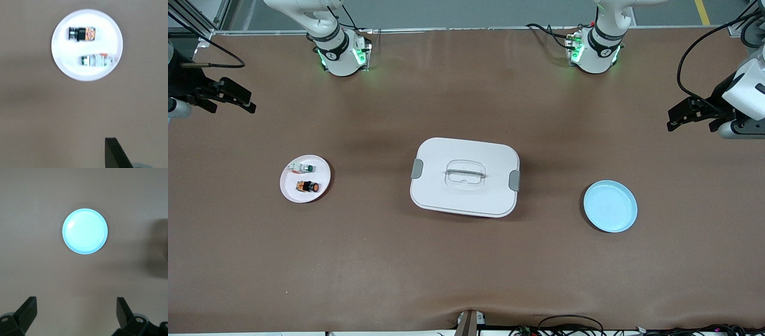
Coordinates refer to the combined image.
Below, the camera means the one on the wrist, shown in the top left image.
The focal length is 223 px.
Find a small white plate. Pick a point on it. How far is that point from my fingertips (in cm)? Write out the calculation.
Where the fingertips would meet: pixel (39, 142), depth ≈ 16.4 cm
Small white plate: pixel (64, 58), depth ≈ 59.7 cm
Forward = object depth - fingertip depth = 59.7 - 16.4 = 43.3 cm
Right of the fingertips ≈ 3.9 cm
Down from the fingertips ≈ -6.9 cm
Distance = sqrt(forward^2 + right^2 + down^2) = sqrt(43.3^2 + 3.9^2 + (-6.9)^2) = 44.0 cm
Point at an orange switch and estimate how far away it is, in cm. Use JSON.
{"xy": [83, 33], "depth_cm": 58.1}
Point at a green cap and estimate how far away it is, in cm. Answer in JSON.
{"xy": [96, 61], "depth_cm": 56.2}
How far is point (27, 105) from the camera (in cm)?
62.9
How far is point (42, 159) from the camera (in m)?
0.656
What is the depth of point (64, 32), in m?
0.585
